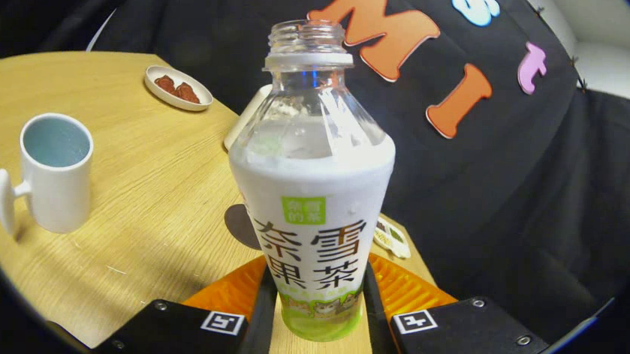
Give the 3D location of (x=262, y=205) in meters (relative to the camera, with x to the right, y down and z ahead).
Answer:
(-0.017, 0.011, 0.080)

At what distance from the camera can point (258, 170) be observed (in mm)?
72

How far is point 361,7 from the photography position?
0.581 m

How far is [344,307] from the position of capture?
0.121 m

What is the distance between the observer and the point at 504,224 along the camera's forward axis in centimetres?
82.5

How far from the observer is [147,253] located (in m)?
0.226

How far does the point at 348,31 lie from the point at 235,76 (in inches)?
15.48

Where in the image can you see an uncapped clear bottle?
(315, 196)

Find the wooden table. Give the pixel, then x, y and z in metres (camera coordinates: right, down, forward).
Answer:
(149, 220), at (-0.215, 0.071, 0.266)

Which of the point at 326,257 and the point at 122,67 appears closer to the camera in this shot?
the point at 326,257

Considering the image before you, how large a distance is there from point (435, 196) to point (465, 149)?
0.235 metres

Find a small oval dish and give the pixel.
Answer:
(179, 88)

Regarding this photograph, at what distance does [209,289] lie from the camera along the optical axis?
4.11 inches

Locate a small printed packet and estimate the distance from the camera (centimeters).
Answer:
(393,238), 64.7 centimeters

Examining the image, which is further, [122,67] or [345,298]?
[122,67]

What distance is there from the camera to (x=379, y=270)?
127 mm

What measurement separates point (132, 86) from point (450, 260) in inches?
55.33

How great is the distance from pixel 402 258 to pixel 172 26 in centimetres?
115.2

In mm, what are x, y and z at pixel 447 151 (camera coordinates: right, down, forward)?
(474, -94, 786)

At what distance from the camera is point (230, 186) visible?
0.446 m

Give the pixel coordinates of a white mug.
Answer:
(55, 169)
